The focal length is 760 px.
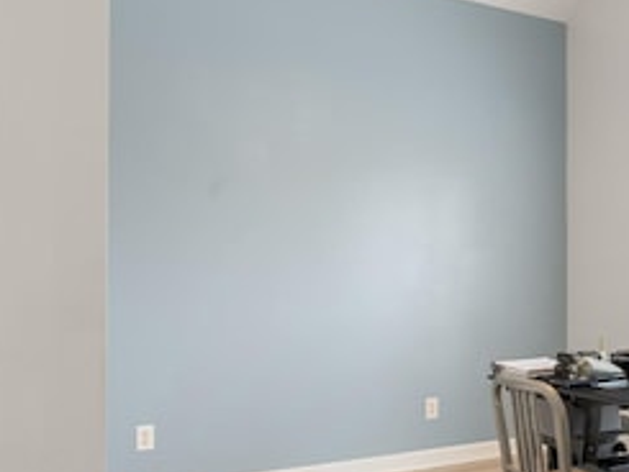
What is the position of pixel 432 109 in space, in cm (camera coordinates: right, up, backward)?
(75, 78, -466)

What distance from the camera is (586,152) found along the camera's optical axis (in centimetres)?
478

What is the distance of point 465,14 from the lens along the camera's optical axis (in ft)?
15.6

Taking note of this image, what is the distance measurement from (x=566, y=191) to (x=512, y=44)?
103 cm

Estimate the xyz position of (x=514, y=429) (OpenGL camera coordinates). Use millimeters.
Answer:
(678, -658, -2455)

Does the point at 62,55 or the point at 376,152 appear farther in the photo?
the point at 376,152

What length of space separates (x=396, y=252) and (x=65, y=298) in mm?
3079

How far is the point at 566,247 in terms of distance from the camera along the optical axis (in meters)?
4.94

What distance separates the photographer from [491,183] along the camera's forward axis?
15.7 ft

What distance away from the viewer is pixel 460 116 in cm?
472

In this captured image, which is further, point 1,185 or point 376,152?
point 376,152

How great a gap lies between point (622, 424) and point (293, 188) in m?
2.20

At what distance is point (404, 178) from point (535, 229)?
1.01 meters

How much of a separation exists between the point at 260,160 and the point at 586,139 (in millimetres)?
2123

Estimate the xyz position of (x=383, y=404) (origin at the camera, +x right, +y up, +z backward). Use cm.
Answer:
(43, -100, -446)

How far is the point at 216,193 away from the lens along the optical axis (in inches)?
166

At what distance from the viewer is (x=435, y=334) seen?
15.1 ft

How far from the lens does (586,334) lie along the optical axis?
4732 millimetres

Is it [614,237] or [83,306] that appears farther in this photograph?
[614,237]

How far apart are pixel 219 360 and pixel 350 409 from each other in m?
0.80

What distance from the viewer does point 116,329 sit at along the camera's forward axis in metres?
4.02
